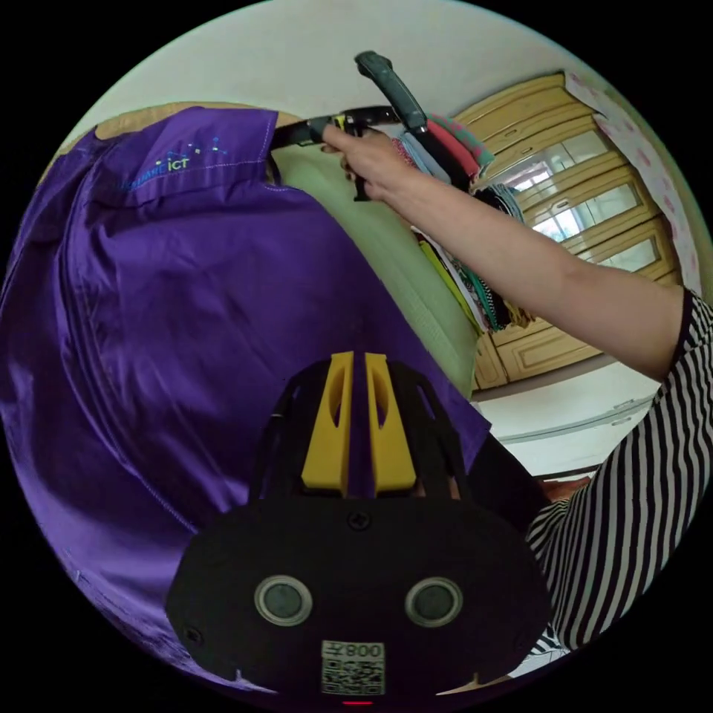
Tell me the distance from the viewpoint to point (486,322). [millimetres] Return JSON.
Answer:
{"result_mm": 547}
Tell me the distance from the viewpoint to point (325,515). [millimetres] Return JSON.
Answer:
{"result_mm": 47}
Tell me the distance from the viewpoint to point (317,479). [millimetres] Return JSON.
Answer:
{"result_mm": 63}
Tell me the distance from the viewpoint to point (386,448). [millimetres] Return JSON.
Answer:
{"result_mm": 73}
